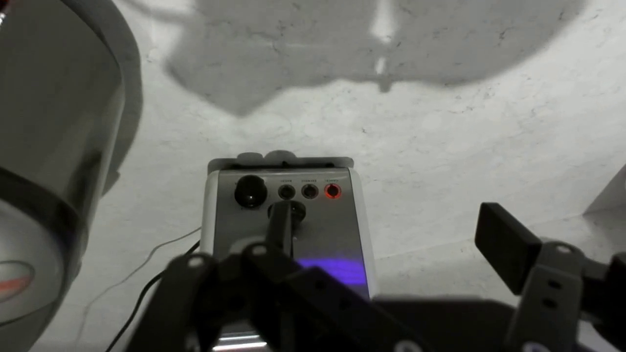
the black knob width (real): 0.030 meters
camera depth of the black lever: 0.327 meters
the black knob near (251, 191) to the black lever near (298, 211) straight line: 0.047 meters
